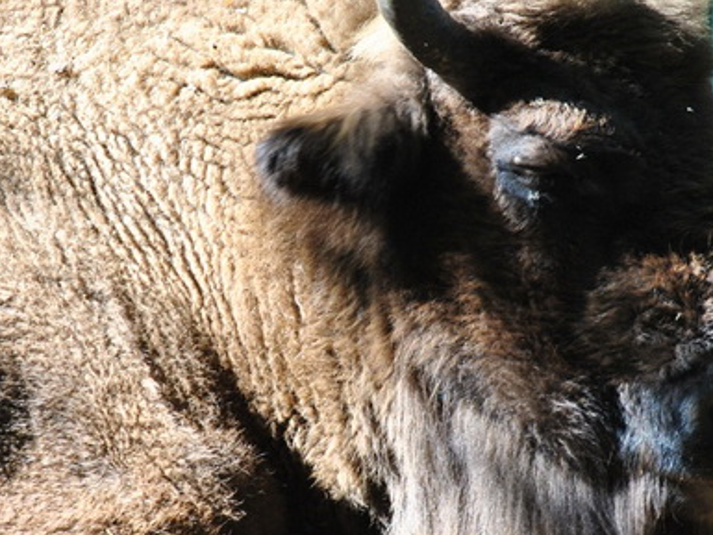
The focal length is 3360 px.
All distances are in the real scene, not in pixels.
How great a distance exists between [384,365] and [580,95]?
0.74 metres

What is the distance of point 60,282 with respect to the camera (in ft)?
23.7

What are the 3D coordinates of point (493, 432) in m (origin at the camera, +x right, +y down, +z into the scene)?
(0.29, 0.35, 7.18)

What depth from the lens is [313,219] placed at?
7.32 m

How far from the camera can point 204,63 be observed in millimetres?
7783

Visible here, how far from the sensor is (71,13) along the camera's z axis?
7974 millimetres

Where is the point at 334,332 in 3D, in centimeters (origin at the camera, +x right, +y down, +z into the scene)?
(-5, 14, 740)

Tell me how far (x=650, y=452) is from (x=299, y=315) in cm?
100

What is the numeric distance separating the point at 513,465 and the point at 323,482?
0.47 metres

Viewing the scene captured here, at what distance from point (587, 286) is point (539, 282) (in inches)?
4.8

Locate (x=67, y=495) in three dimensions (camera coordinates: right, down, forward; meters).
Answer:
(-0.58, 0.46, 6.74)

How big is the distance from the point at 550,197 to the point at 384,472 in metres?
0.80

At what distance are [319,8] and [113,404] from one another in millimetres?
1330

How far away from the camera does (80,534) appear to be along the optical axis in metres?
6.68

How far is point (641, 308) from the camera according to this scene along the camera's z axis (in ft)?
22.2

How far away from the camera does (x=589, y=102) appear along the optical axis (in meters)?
7.06

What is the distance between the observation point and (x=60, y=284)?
7.23 meters

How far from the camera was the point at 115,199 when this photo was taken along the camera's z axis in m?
7.57
